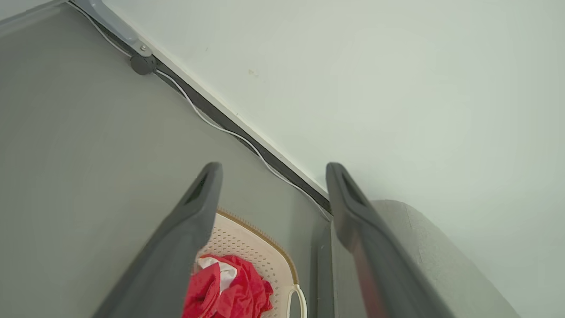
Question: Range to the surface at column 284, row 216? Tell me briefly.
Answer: 28.7 inches from the camera.

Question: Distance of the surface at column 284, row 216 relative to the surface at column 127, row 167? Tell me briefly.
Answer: My estimate is 16.5 inches.

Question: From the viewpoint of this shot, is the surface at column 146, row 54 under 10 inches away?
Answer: no

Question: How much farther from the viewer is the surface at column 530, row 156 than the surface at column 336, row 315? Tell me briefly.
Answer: It's 4.7 inches farther away.

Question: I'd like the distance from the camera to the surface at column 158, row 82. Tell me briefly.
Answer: About 23.9 inches.

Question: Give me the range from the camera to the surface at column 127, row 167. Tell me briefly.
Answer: Close to 18.3 inches.

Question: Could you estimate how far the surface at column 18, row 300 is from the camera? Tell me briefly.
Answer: 11.4 inches from the camera.

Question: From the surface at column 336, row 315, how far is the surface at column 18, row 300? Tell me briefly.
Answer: The distance is about 20.9 inches.

